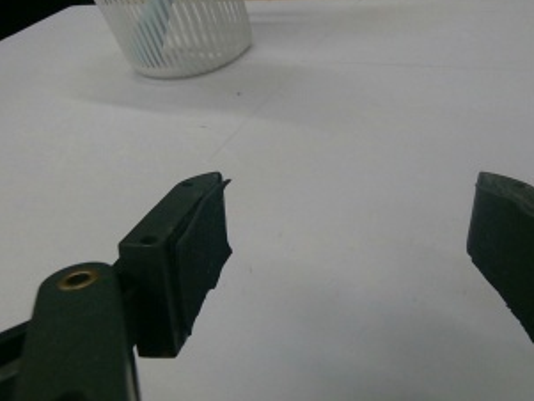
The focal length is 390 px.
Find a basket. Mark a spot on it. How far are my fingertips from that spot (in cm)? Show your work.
Where the fingertips would meet: pixel (347, 217), depth ≈ 11.2 cm
Basket: pixel (172, 29), depth ≈ 31.0 cm
Forward = object depth - fingertip depth = 31.0 - 11.2 = 19.8 cm
Right of the fingertips ≈ -12.5 cm
Down from the fingertips ≈ -13.8 cm
Straight-line distance = √(forward² + right² + down²) = √(19.8² + (-12.5)² + (-13.8)²) = 27.2 cm
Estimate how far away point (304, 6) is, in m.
0.428
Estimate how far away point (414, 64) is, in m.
0.290
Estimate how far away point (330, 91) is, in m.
0.282
